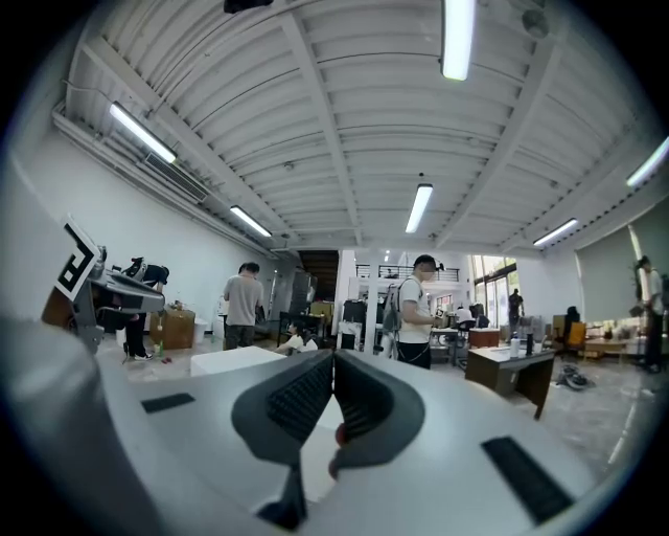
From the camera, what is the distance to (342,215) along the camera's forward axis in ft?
9.733

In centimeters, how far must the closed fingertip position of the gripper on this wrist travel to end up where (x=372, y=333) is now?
344.3

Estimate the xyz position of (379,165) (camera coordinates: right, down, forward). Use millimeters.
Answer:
(534, -1293, 1735)

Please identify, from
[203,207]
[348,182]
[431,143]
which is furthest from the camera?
[203,207]

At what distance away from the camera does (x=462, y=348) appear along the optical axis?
9.205ft

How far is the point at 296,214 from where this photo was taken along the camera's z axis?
3071mm

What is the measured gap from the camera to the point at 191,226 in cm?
262.0

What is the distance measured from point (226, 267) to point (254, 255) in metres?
1.028

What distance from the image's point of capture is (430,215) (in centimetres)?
253.9

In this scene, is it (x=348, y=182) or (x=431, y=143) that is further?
(x=348, y=182)

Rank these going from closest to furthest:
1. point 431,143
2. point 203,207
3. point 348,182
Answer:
point 431,143 → point 348,182 → point 203,207

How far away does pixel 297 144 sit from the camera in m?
1.534

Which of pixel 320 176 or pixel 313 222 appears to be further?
pixel 313 222

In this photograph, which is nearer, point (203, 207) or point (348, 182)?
point (348, 182)

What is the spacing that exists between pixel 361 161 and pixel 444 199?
1440 mm

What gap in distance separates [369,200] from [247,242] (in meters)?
3.079

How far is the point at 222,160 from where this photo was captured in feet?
5.407

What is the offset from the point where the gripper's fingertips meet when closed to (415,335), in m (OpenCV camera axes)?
(0.667, 0.502, 1.094)

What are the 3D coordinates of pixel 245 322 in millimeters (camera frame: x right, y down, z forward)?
(-1142, 662, 1751)

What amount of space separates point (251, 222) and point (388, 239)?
2.970 metres

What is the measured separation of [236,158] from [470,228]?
4286mm

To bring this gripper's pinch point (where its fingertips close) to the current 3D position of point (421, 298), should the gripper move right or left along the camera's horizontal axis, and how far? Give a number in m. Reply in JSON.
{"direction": "right", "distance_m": 0.729}

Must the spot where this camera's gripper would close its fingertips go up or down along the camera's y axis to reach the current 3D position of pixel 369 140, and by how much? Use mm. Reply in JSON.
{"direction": "up", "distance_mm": 1443}

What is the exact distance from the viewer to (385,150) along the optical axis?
1.498 metres

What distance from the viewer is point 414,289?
1.230m

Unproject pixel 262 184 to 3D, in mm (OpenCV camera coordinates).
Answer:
(-1193, -1363, 2231)

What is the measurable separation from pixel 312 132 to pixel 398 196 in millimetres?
1534
